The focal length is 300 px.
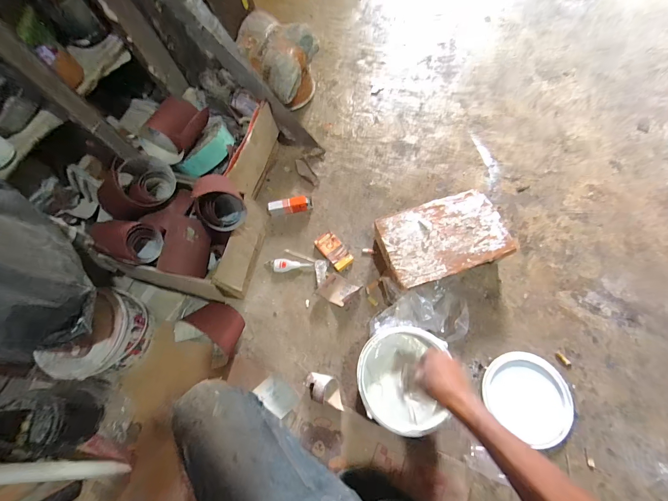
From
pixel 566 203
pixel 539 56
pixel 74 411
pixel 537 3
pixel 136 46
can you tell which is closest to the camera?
pixel 74 411

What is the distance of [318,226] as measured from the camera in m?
0.818

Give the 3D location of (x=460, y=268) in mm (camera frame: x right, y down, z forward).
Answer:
(279, 40, 653)

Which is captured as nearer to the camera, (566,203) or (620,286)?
(620,286)

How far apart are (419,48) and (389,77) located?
0.606 ft

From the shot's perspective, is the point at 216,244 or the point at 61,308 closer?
the point at 61,308

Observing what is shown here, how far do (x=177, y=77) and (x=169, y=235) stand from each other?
479 millimetres

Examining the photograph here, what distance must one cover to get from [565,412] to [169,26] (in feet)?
4.138

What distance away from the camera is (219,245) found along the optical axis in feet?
2.289

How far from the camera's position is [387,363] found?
23.90 inches

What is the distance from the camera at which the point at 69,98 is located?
1.900 feet

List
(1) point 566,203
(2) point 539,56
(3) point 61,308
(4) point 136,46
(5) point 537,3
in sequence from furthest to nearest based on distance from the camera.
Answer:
(5) point 537,3 → (2) point 539,56 → (1) point 566,203 → (4) point 136,46 → (3) point 61,308

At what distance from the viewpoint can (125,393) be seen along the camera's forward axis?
2.176ft

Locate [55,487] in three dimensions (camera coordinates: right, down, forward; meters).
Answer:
(-0.556, 0.472, 0.590)

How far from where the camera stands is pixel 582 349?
665 millimetres

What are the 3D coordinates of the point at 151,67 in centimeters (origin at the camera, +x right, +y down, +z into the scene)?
(-44.3, -44.4, 72.0)

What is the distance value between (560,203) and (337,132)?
0.658 metres

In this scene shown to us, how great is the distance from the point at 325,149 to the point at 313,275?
0.409m

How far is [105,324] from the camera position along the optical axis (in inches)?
23.68

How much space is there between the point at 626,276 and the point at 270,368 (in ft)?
2.856

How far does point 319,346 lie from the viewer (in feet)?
2.298

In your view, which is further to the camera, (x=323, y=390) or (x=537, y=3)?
(x=537, y=3)

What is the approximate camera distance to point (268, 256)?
30.97 inches
